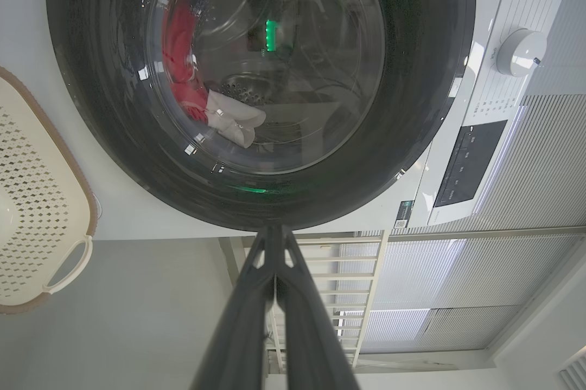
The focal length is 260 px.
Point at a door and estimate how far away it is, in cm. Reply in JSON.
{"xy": [106, 130], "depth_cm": 35.5}
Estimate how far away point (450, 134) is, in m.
0.40
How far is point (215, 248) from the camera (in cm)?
159.6
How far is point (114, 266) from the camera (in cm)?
71.6
